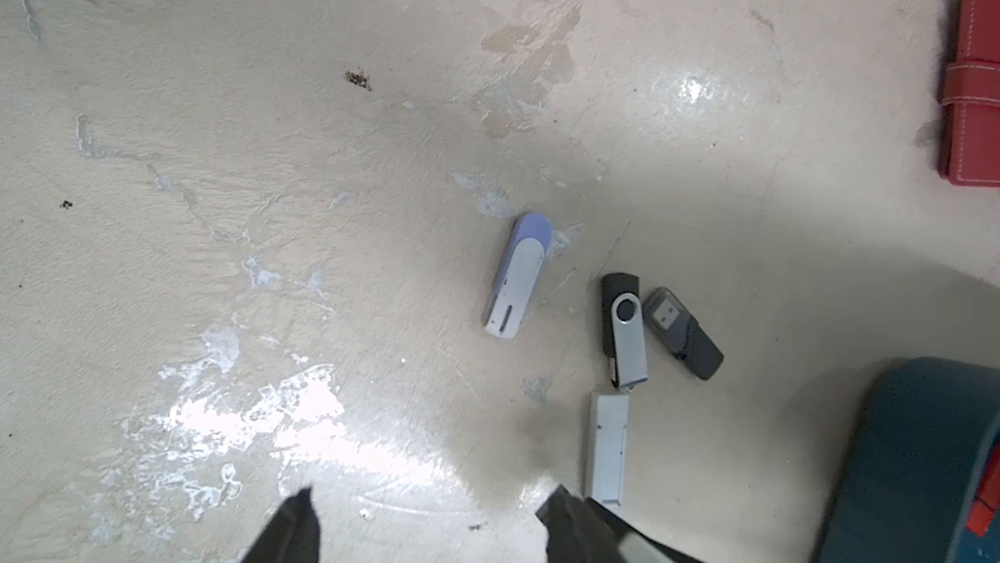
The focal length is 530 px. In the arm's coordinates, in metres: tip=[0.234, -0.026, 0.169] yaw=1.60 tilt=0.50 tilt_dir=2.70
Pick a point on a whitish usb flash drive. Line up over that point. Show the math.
Whitish usb flash drive: pixel (521, 265)
Where the gripper would land: (366, 331)
Gap right in the image ≈ 0.075 m
Gap up in the image ≈ 0.029 m
Image right, in the arm's axes = (cos(yaw), sin(yaw)) = (cos(1.60), sin(1.60)) = (-0.029, 1.000)
Image up, in the arm's axes = (-sin(yaw), cos(yaw)) = (-1.000, -0.029)
Move = gap right × image right + gap up × image up = 0.075 × (-0.029, 1.000) + 0.029 × (-1.000, -0.029) = (-0.031, 0.074) m
New position = tip + move = (0.234, -0.026) + (-0.031, 0.074) = (0.203, 0.048) m
Distance to move = √((-0.031)² + 0.074²) = 0.080 m
Lined up already (within 0.02 m)? 0.080 ≥ 0.02, so no
